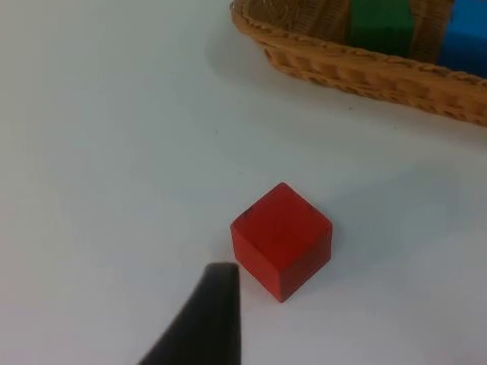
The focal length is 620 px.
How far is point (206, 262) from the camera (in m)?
0.446
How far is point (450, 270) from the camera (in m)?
0.432
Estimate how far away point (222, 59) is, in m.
0.584
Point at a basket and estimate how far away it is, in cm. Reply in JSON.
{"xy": [384, 78], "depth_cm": 49.9}
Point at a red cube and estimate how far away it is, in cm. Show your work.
Position in the image: (281, 240)
Opposite edges: (252, 205), (313, 273)
Size in the image = sqrt((313 - 252)**2 + (273 - 205)**2) = 91 px
True size ~ 6.3 cm
Depth = focal length * true size / size in the image = 620 * 6.3 / 91 = 42.9 cm
